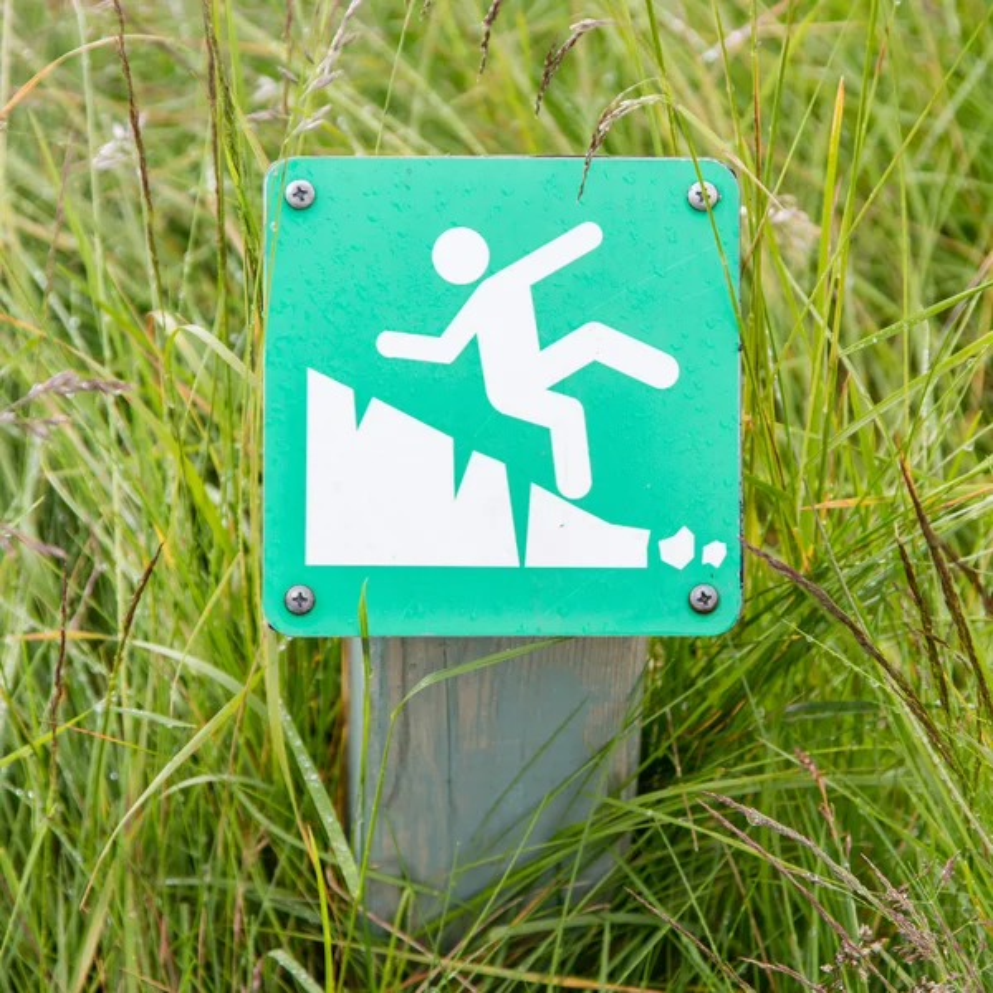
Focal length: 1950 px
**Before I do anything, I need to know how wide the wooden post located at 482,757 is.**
9.7 cm.

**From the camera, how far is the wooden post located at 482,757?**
61.7 cm.

